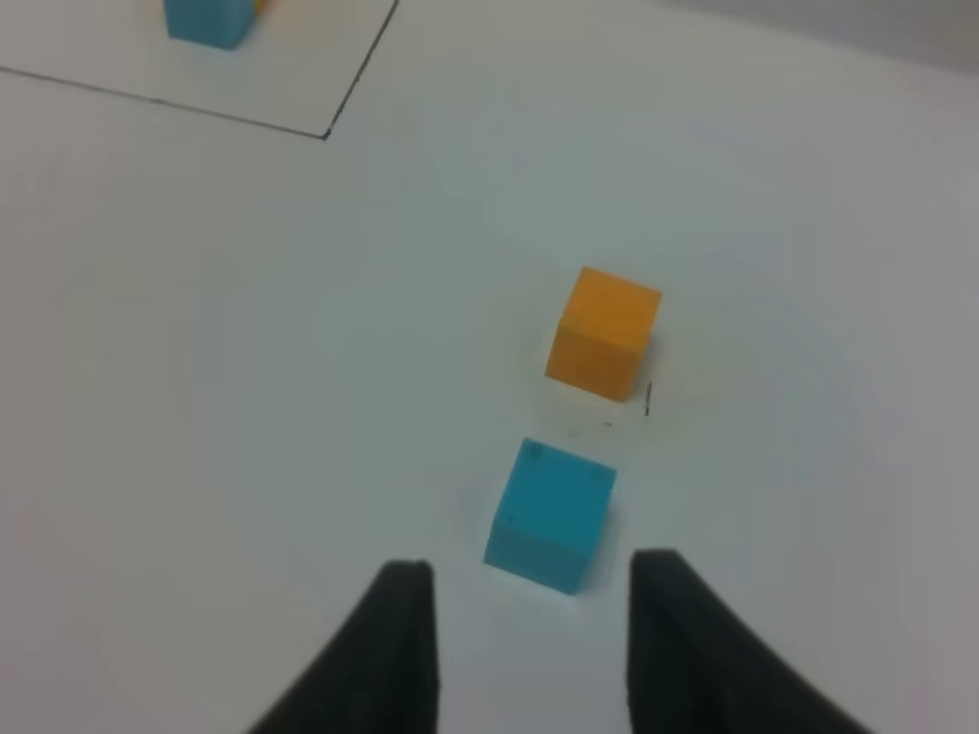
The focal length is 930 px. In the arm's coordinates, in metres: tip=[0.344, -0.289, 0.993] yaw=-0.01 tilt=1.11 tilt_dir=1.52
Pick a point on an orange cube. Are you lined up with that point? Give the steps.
Orange cube: pixel (606, 332)
Going straight down, the gripper lands: below the picture
Error right in the picture ≈ 0.075 m
Error up in the picture ≈ 0.229 m
Picture right, in the arm's axes = (cos(yaw), sin(yaw)) = (cos(-0.01), sin(-0.01)) = (1.000, -0.010)
Picture up, in the arm's axes = (-sin(yaw), cos(yaw)) = (0.010, 1.000)
Move = error right × picture right + error up × picture up = 0.075 × (1.000, -0.010) + 0.229 × (0.010, 1.000) = (0.077, 0.228) m
Goal = tip + move = (0.344, -0.289) + (0.077, 0.228) = (0.421, -0.061) m
Length of the move = √(0.077² + 0.228²) = 0.241 m
Lined up (within 0.02 m)? 0.241 ≥ 0.02, so no
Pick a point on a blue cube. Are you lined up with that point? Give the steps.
Blue cube: pixel (551, 511)
Going straight down, the gripper lands: below the picture
Error right in the picture ≈ 0.045 m
Error up in the picture ≈ 0.137 m
Picture right, in the arm's axes = (cos(yaw), sin(yaw)) = (cos(-0.01), sin(-0.01)) = (1.000, -0.010)
Picture up, in the arm's axes = (-sin(yaw), cos(yaw)) = (0.010, 1.000)
Move = error right × picture right + error up × picture up = 0.045 × (1.000, -0.010) + 0.137 × (0.010, 1.000) = (0.046, 0.137) m
Goal = tip + move = (0.344, -0.289) + (0.046, 0.137) = (0.390, -0.152) m
Length of the move = √(0.046² + 0.137²) = 0.145 m
Lined up (within 0.02 m)? 0.145 ≥ 0.02, so no
